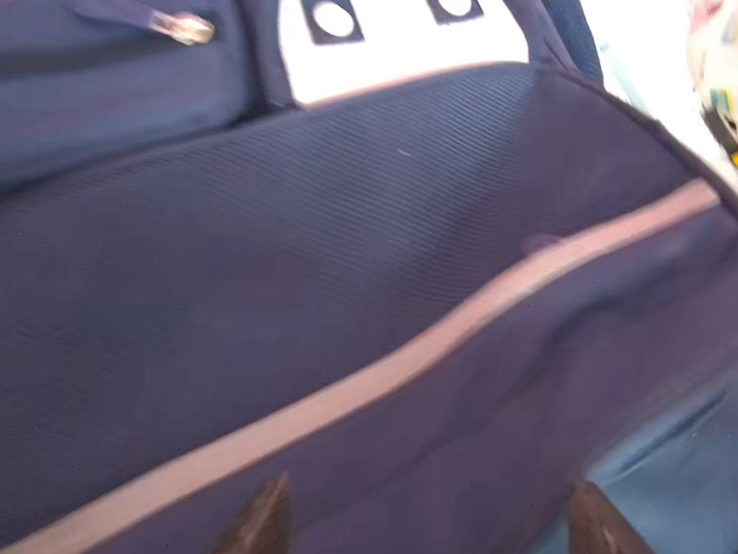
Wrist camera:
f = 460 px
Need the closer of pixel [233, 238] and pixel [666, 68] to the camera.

That would be pixel [233, 238].

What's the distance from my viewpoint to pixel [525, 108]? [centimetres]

17.4 centimetres from the camera.

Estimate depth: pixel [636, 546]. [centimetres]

That's 6.8 centimetres.

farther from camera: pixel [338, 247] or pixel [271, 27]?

Pixel [271, 27] is more distant.

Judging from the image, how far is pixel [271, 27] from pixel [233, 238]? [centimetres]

They're about 8.5 centimetres apart.

